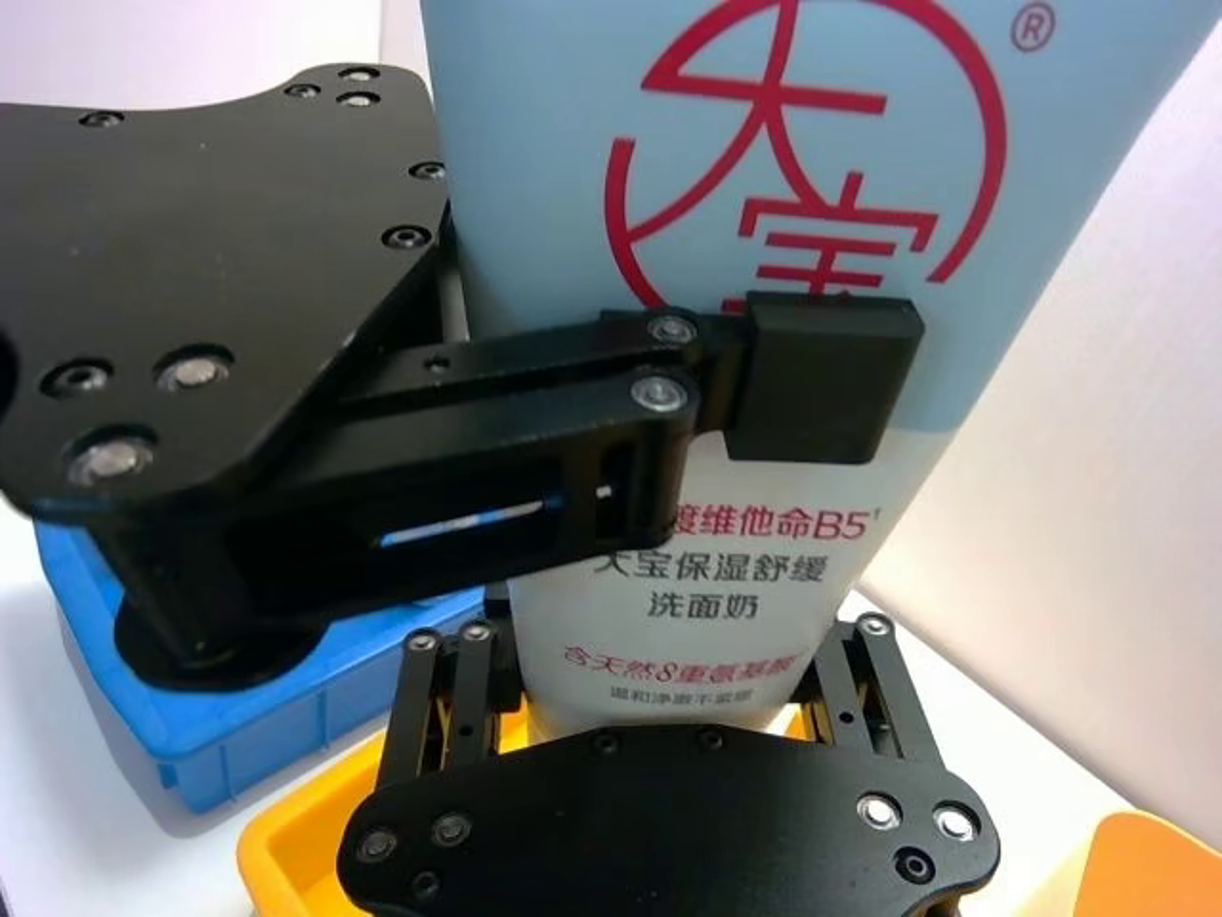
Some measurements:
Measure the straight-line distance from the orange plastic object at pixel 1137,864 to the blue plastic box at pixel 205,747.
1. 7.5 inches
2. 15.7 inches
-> 2. 15.7 inches
